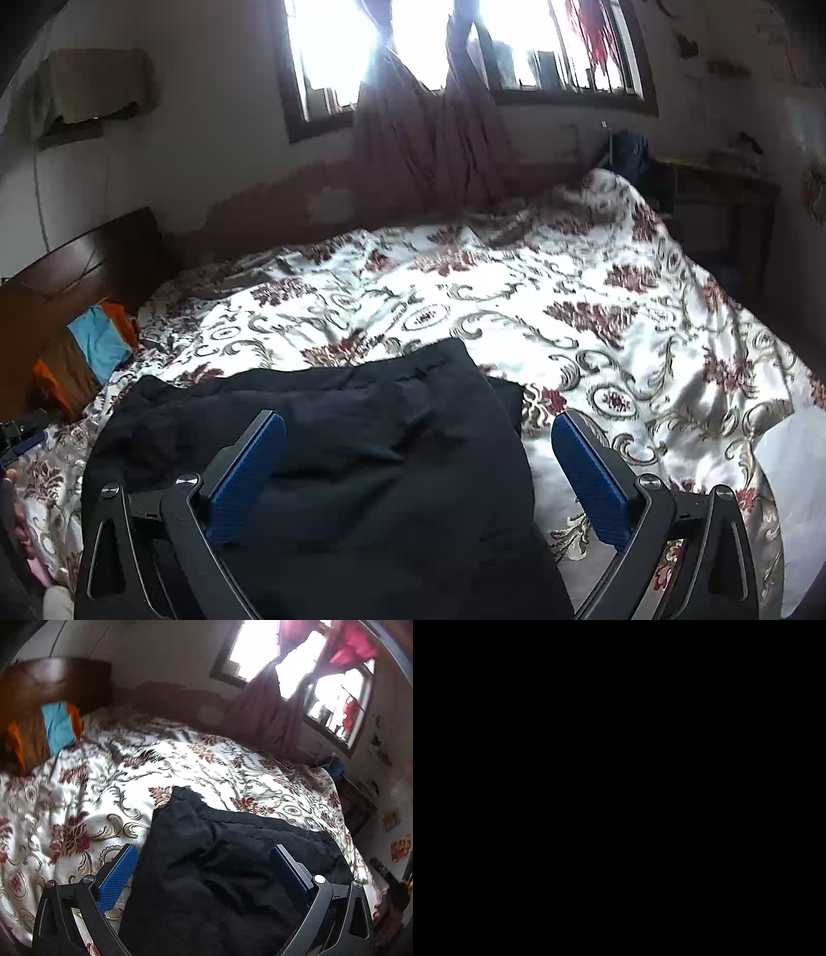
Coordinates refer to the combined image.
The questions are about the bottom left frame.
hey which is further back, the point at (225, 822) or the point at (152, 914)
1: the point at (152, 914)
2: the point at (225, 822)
2
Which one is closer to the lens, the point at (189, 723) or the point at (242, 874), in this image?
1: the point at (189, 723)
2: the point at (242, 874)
2
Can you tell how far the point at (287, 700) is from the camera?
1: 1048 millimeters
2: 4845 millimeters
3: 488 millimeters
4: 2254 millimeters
1
